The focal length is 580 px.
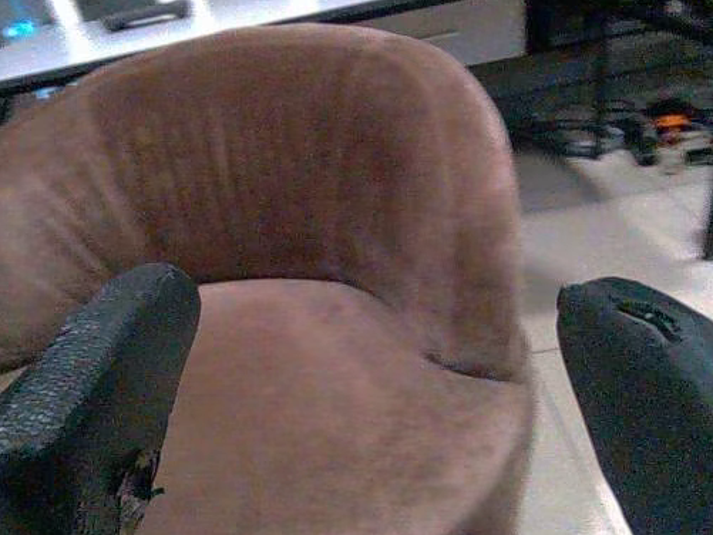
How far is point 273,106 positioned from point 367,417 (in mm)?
462

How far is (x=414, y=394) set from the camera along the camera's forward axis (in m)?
0.675

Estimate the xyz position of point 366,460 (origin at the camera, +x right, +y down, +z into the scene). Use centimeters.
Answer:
(1.0, 19.9, 60.5)

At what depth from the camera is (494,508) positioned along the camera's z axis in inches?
23.05

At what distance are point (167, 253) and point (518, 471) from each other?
609 mm

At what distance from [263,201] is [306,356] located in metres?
0.260

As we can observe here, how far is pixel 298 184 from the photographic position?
84.3 centimetres

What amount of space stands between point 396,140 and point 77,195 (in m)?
0.505

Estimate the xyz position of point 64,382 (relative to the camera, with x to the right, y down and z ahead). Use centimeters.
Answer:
(-3.3, 1.3, 6.4)

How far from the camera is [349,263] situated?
84.9cm

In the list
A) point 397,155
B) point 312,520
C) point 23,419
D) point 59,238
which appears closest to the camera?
point 23,419

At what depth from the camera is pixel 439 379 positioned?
0.693m

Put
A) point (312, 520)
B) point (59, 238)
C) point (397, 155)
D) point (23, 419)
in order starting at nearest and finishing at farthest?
point (23, 419)
point (312, 520)
point (397, 155)
point (59, 238)

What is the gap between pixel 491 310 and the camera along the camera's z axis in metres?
0.615

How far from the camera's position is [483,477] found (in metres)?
0.598

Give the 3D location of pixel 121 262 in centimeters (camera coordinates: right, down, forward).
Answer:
(-37.4, -0.8, 91.2)

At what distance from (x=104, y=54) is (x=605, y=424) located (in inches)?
44.55

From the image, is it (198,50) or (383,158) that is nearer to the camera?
(383,158)

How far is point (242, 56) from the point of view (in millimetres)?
862

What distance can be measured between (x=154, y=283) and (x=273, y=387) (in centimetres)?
62.6

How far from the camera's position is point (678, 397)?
7.3 centimetres

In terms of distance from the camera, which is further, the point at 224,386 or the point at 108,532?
the point at 224,386
